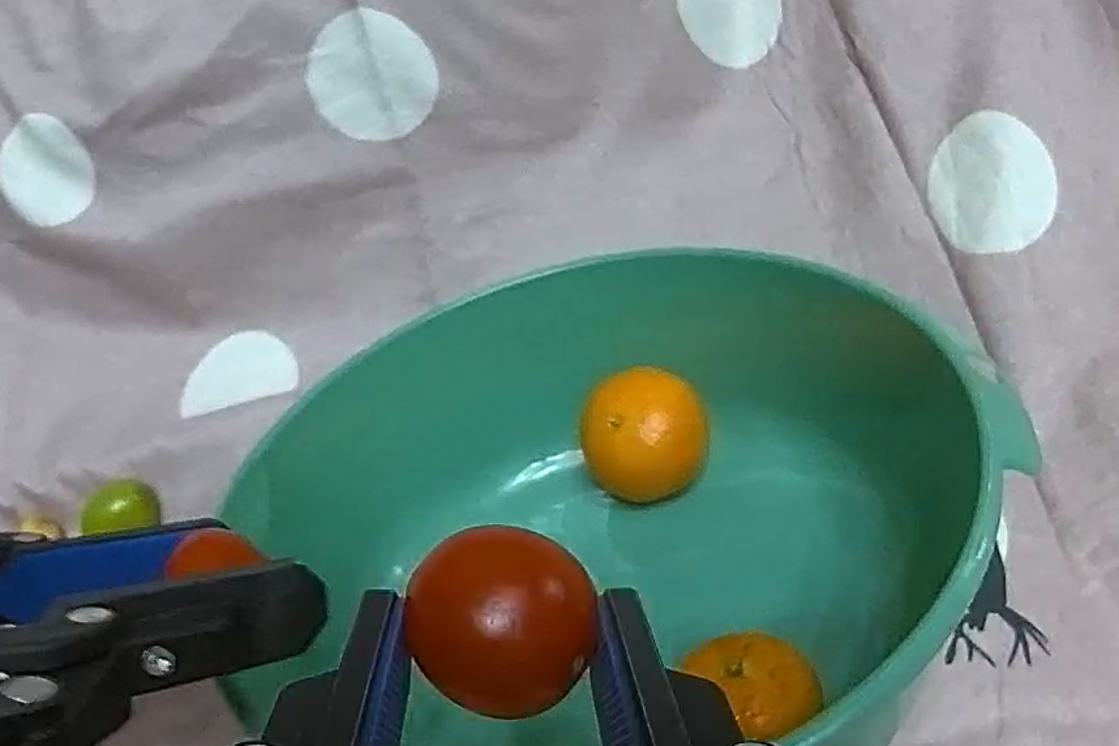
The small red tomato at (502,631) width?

27mm, roughly.

